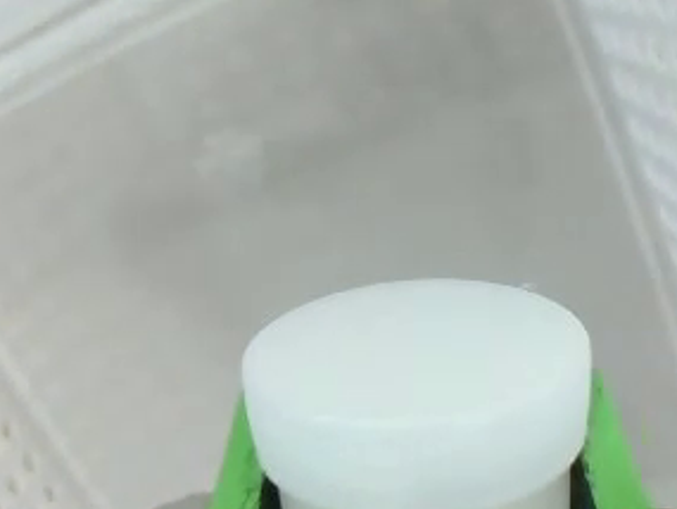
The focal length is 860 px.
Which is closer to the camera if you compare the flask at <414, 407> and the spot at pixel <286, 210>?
flask at <414, 407>

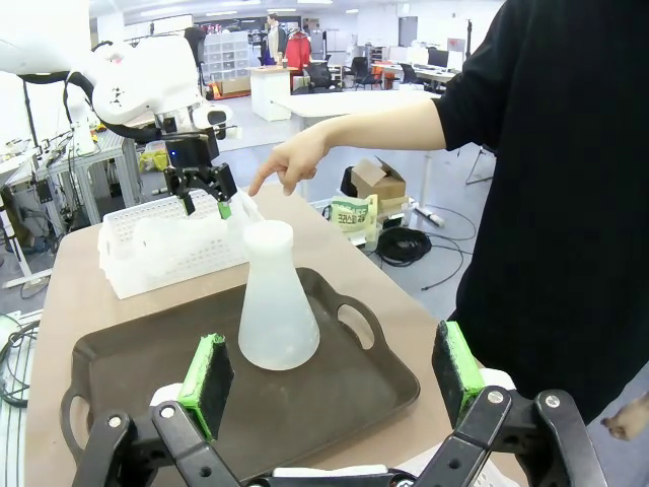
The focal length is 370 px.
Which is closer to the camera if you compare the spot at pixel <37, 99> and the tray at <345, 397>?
tray at <345, 397>

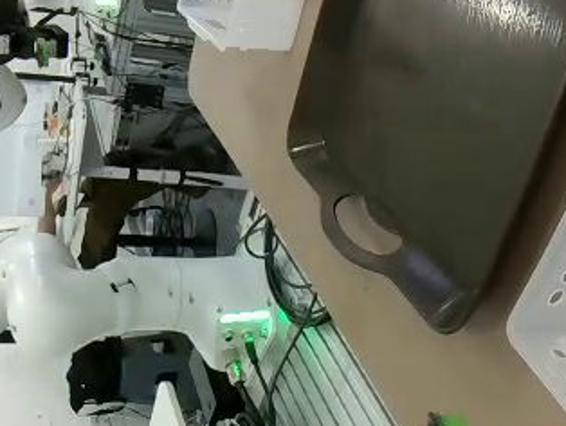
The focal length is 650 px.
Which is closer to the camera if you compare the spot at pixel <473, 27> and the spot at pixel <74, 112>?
spot at pixel <473, 27>

